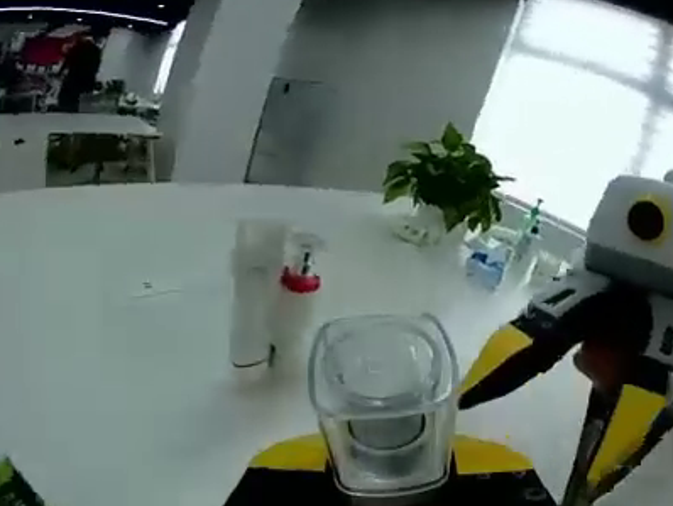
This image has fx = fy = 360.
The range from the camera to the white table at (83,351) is 33 centimetres.
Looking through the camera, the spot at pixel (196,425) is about 30 centimetres away.
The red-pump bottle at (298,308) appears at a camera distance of 36 centimetres.
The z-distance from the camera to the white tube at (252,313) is 33 centimetres.
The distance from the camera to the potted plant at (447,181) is 100 centimetres.
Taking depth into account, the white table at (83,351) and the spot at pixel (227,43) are 267 centimetres apart.
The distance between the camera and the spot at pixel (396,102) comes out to 274 centimetres.
